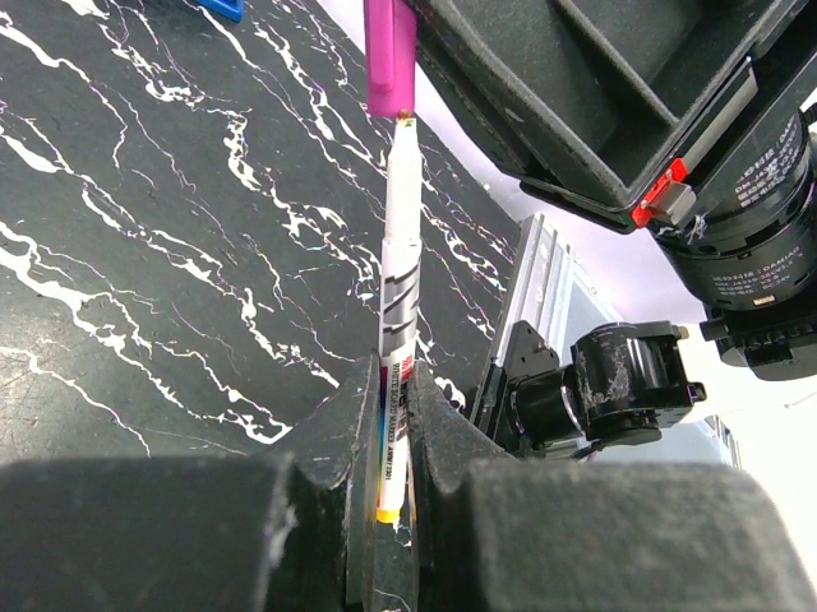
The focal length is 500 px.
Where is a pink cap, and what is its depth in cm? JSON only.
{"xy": [389, 19], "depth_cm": 10.3}
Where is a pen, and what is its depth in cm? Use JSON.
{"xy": [404, 184], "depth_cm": 11.9}
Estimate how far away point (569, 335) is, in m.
0.59
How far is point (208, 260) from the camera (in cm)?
31.1
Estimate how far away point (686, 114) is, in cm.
12.4
